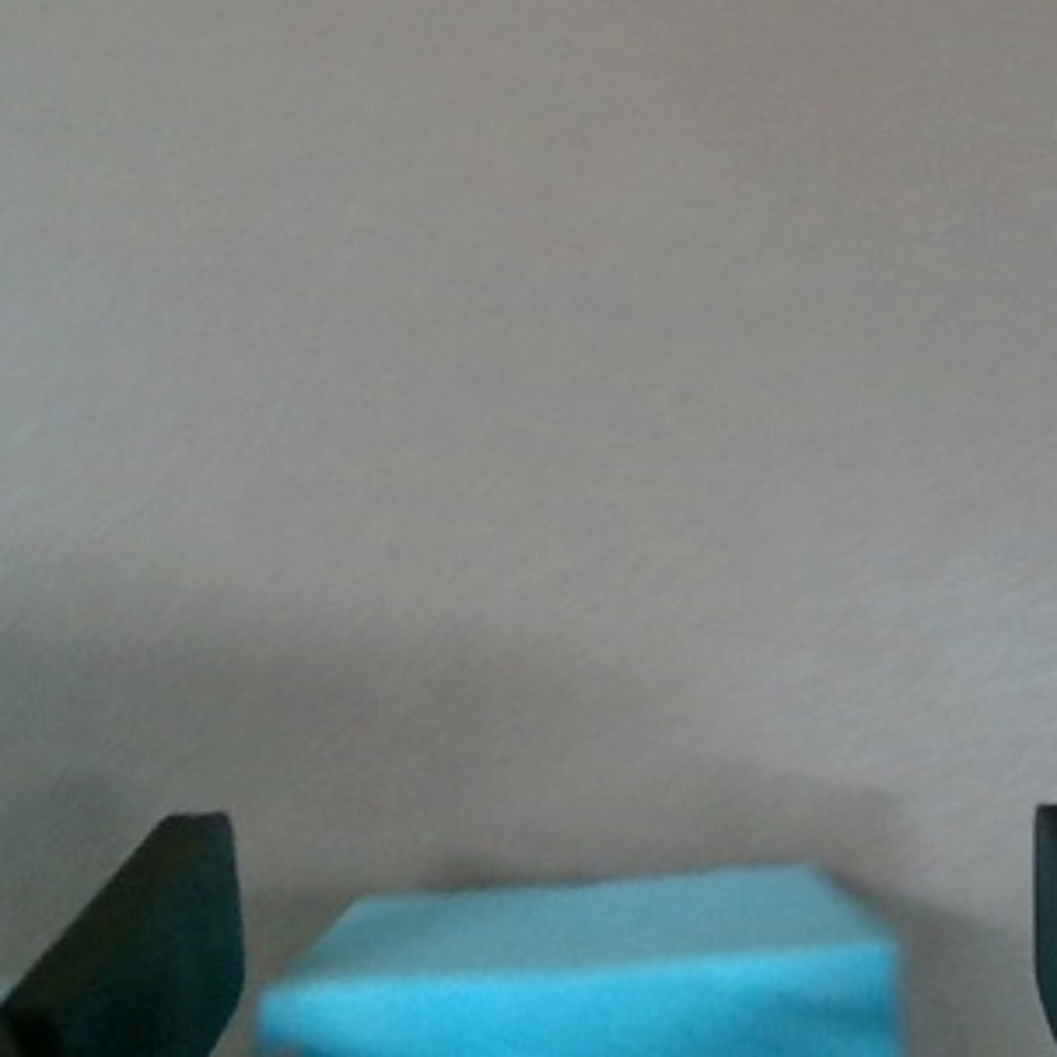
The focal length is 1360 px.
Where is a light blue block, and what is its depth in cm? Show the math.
Pixel: (663, 1020)
Endpoints: (260, 1018), (897, 1018)
Size in pixels = 897 - 260 = 637 px
Actual size ≈ 6.1 cm
Depth = focal length * actual size / size in pixels = 1360 * 6.1 / 637 = 13.0 cm
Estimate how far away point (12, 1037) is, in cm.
10.8
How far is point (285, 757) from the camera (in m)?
0.183
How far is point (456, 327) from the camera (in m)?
0.200
